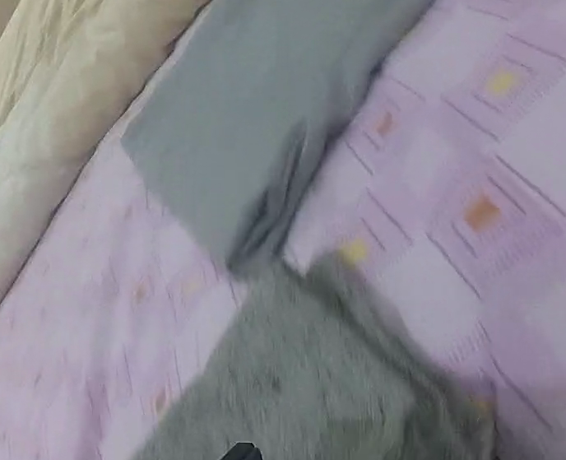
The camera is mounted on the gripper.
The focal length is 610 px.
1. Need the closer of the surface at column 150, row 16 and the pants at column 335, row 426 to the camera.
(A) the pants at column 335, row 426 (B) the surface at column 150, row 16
(A)
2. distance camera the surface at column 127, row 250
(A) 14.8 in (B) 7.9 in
(A)
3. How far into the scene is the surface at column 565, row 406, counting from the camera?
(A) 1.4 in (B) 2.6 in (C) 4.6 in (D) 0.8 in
(C)
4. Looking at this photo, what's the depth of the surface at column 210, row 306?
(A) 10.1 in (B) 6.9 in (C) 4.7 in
(A)
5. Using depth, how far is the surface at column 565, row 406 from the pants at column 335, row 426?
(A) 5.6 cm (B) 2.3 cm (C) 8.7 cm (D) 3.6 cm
(A)
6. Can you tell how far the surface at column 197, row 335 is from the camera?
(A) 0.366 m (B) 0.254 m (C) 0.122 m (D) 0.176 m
(B)
